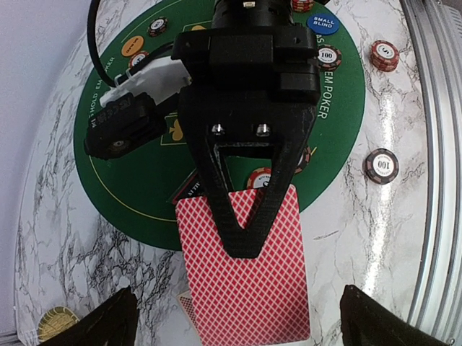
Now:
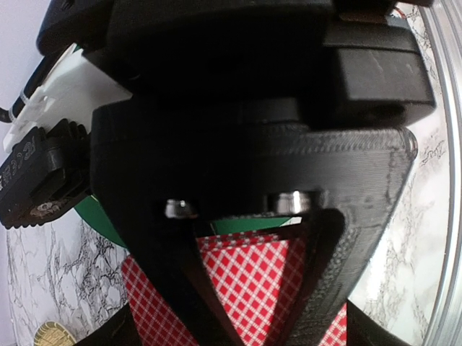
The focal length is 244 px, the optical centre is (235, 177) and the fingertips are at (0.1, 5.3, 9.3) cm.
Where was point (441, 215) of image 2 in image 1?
[418, 227]
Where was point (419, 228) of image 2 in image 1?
[397, 237]
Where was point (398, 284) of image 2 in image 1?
[377, 285]
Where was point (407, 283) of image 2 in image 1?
[385, 284]
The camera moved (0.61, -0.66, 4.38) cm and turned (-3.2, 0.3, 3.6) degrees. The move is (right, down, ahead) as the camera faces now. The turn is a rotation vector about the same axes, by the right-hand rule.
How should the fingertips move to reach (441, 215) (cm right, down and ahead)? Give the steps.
Same point in image 1: (418, 227)
Lens distortion: too large to triangulate
Estimated depth ≈ 17.9 cm
Right of the camera ≈ 20.3 cm
Down from the camera ≈ 3.7 cm
From the fingertips = (right, down, depth) − fingertips = (20.3, 3.7, 17.9) − (0.1, 5.3, 9.3) = (20.2, -1.6, 8.6) cm
Between the fingers? no
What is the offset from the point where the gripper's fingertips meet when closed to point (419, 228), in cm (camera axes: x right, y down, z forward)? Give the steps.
Same point in image 1: (397, 237)
Lens distortion: too large to triangulate
Estimated depth ≈ 18.5 cm
Right of the camera ≈ 17.7 cm
Down from the camera ≈ 4.9 cm
From the fingertips = (right, down, depth) − fingertips = (17.7, 4.9, 18.5) − (0.1, 5.3, 9.3) = (17.6, -0.4, 9.2) cm
Between the fingers? no
